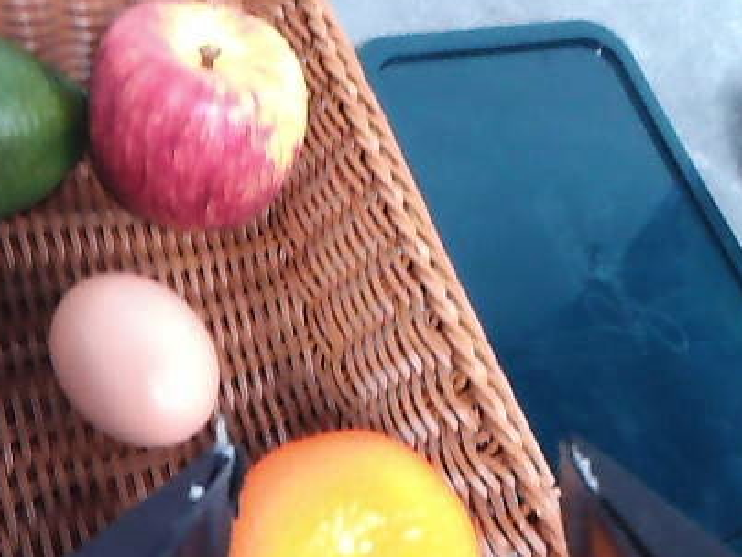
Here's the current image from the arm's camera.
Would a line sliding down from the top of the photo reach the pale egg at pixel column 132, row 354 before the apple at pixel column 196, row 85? no
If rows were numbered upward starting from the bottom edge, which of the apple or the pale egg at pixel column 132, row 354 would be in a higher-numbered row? the apple
